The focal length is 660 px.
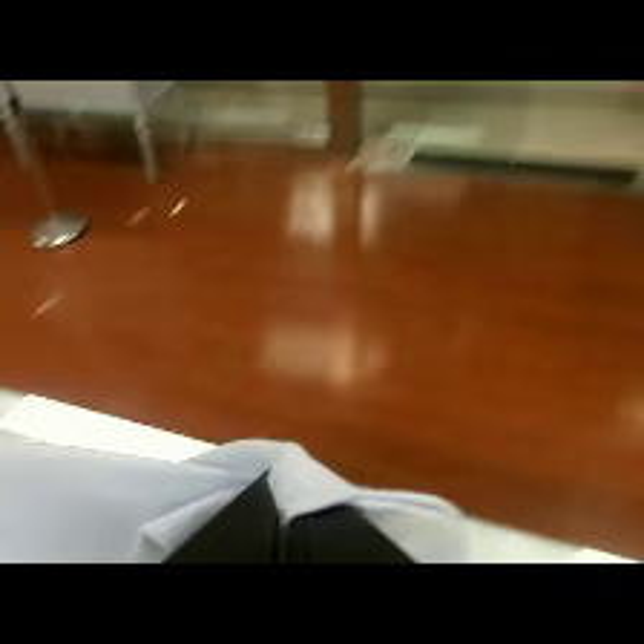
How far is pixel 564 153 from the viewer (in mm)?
888

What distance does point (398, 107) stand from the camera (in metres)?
1.000

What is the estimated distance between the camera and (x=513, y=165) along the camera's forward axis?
917 millimetres

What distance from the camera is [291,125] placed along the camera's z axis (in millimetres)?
1055

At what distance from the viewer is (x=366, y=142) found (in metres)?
1.011

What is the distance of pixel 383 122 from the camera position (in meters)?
1.016
